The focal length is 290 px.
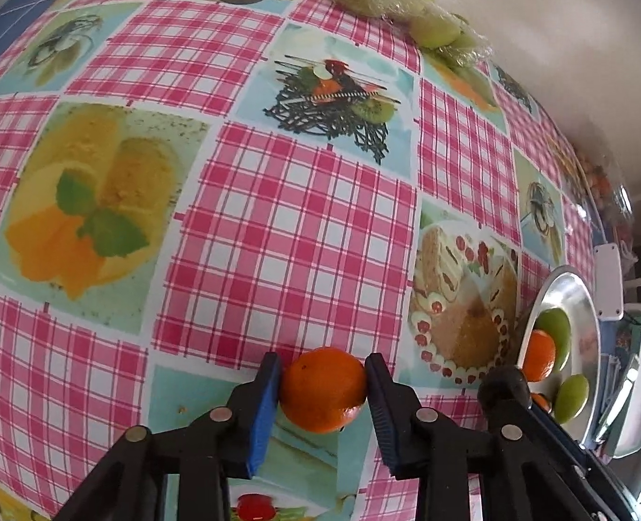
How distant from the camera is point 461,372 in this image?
0.164m

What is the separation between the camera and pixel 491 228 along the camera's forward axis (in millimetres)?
200

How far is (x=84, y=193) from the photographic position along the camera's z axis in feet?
0.358

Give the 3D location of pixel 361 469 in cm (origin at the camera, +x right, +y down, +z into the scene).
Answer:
(2.3, 11.5, 12.8)

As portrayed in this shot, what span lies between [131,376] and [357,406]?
0.330 ft

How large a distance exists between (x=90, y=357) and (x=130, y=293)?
0.038 metres

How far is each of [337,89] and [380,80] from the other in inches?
1.82

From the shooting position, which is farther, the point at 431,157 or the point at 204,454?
the point at 431,157

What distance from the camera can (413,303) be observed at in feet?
0.526

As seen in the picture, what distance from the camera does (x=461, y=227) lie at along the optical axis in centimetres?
18.6

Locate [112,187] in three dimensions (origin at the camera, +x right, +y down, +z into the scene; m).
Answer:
(-0.105, -0.039, 0.115)

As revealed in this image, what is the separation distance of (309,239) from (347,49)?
0.169m

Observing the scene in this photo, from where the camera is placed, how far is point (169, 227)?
0.403ft

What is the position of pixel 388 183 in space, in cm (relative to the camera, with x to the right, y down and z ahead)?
(4.2, -4.8, 17.0)

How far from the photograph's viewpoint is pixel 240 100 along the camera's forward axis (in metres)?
0.148

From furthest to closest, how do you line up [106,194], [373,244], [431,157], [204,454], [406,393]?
[431,157] → [373,244] → [106,194] → [406,393] → [204,454]

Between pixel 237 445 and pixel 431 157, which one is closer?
pixel 237 445

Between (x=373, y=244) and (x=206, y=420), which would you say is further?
(x=373, y=244)

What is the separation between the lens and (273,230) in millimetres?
140

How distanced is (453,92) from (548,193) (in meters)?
0.167

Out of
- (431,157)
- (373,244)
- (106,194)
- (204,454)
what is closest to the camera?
(204,454)

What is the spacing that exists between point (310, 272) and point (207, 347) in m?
0.061

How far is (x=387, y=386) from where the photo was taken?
0.301 feet
